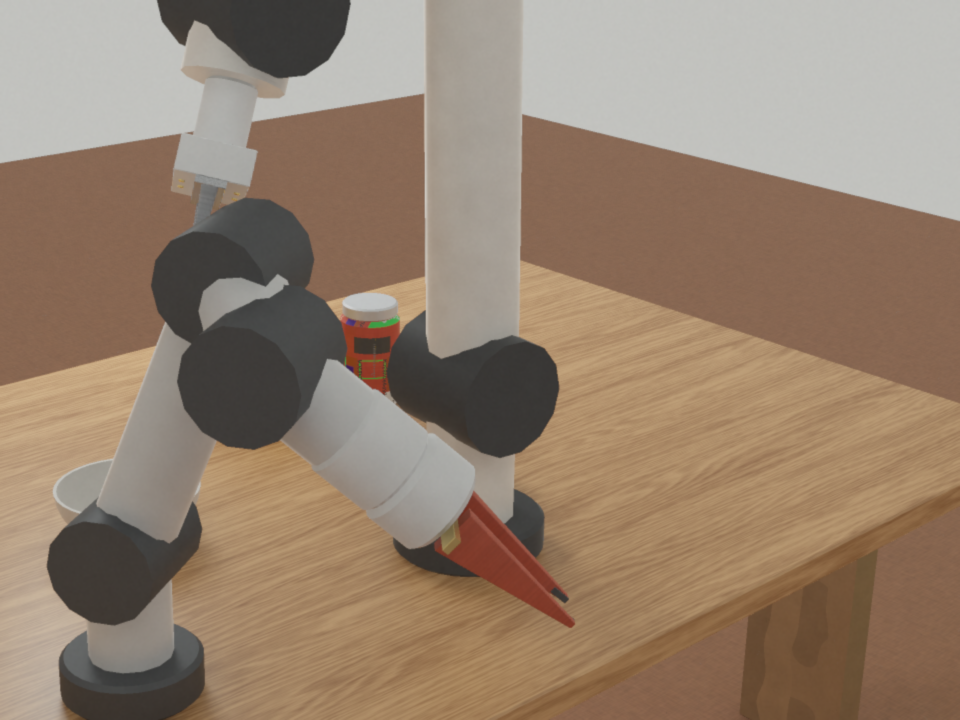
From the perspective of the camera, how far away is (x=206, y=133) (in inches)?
52.59

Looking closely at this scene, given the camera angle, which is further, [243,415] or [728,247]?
[728,247]

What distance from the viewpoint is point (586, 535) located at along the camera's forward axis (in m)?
1.653

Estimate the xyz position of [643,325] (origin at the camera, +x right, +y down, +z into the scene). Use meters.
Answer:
(0.214, -0.045, 2.237)

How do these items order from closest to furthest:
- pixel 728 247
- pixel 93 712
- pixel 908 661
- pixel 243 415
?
1. pixel 243 415
2. pixel 93 712
3. pixel 908 661
4. pixel 728 247

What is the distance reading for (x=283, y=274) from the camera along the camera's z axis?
1200 mm

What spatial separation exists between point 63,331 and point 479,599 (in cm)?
352.1

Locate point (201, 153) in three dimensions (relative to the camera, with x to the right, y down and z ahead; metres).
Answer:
(-0.209, -0.155, 1.288)

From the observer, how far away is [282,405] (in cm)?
111.5

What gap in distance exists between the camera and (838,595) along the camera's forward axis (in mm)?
2820

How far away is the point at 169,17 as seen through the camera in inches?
54.02

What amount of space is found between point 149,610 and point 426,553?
32.2cm

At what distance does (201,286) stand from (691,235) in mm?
4838

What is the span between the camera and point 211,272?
1176 mm

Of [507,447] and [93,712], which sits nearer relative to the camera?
[93,712]

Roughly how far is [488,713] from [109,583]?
31.3 cm

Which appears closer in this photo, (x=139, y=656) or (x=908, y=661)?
(x=139, y=656)

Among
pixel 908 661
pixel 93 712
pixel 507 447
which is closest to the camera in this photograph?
pixel 93 712

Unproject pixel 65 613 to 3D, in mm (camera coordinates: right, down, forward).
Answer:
(-359, 220, 1484)

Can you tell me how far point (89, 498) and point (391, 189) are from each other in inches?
188.94

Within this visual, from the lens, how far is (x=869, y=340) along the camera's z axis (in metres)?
4.942

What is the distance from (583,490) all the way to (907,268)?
410.1cm

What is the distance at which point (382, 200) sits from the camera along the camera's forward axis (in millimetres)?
6238
